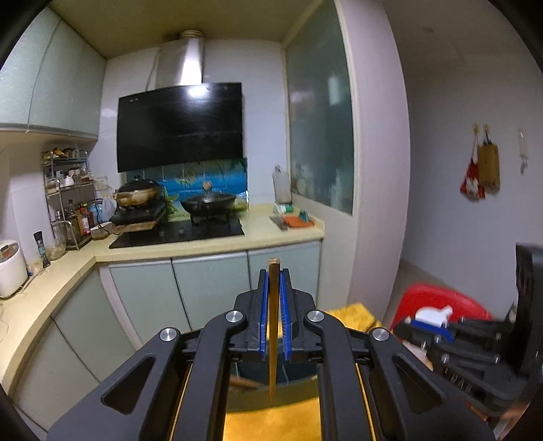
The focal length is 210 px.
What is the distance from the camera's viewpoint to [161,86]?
100.8 cm

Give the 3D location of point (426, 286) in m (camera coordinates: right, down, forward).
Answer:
(0.643, 0.254, 0.658)

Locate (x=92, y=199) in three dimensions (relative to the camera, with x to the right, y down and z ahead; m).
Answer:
(-1.279, -0.181, 1.085)

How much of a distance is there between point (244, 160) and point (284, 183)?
0.318 meters

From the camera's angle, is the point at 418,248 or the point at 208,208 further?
the point at 418,248

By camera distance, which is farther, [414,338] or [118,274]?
[118,274]

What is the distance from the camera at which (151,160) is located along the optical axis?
110.4 centimetres

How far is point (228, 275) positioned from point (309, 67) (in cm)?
121.5

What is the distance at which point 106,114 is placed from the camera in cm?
100.1

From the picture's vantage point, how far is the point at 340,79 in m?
0.695

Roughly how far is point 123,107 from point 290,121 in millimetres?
1156

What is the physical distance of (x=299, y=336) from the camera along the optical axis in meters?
0.070

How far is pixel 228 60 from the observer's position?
45.05 inches

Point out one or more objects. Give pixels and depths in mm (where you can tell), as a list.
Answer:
- wooden chopstick (273, 325)
- dark green utensil holder (261, 373): 307 mm

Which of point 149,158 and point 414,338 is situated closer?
point 414,338

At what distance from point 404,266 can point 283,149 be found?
185.1 centimetres

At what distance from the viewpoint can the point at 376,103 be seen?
0.647 metres

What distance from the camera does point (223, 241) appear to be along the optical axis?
0.946 m
